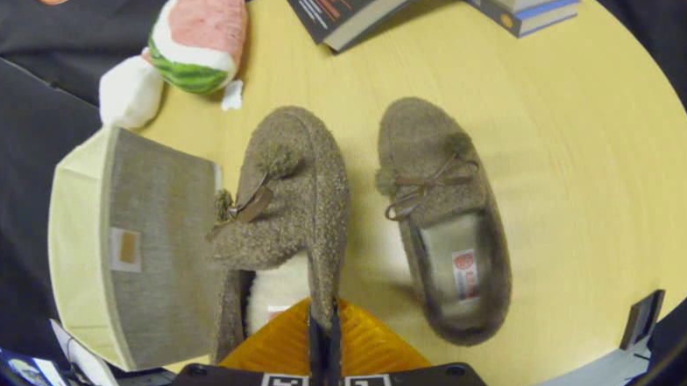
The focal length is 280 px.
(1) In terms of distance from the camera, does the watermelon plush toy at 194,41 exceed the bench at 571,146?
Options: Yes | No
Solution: Yes
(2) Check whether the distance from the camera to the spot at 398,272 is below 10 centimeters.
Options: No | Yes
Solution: No
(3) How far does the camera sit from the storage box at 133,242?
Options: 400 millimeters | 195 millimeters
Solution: 195 millimeters
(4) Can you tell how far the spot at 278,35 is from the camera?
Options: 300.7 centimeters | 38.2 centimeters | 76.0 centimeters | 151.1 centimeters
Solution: 38.2 centimeters
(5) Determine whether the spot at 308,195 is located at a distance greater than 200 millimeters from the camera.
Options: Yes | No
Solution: No
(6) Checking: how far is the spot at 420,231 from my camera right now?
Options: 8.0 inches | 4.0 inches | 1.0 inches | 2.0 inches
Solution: 8.0 inches
